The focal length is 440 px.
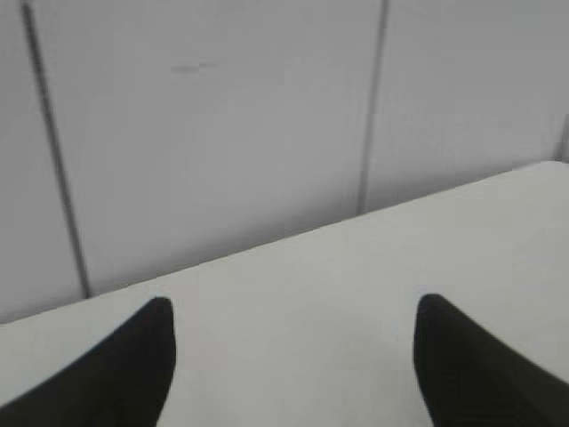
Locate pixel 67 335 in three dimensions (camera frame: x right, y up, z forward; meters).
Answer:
(-0.222, -0.140, 0.450)

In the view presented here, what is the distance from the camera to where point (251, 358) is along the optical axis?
0.412 metres

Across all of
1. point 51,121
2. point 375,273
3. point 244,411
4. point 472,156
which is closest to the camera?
point 244,411

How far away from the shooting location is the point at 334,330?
17.22 inches

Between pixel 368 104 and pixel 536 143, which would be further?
pixel 536 143

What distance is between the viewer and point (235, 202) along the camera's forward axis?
555mm

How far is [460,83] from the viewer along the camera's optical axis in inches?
24.62

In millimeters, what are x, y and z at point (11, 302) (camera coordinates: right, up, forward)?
(-302, -115, 487)

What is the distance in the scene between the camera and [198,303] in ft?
1.577

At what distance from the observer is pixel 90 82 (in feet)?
1.399

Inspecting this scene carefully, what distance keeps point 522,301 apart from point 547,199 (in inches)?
9.78

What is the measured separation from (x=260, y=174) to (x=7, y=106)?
0.896 ft

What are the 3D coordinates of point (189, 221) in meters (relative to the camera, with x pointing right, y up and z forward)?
(-0.117, -0.028, 0.539)

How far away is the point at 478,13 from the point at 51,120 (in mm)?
534

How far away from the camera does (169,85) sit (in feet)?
1.504

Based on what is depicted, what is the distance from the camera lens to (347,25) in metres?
0.512

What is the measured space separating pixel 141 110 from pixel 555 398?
0.449 metres

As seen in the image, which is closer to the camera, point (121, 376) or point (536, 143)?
point (121, 376)

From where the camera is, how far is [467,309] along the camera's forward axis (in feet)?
1.498

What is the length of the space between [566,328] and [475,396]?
428 millimetres

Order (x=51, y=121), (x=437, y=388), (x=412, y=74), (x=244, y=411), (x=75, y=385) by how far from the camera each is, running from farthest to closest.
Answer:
(x=412, y=74), (x=51, y=121), (x=244, y=411), (x=437, y=388), (x=75, y=385)

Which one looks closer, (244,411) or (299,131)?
(244,411)

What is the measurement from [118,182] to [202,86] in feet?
0.456
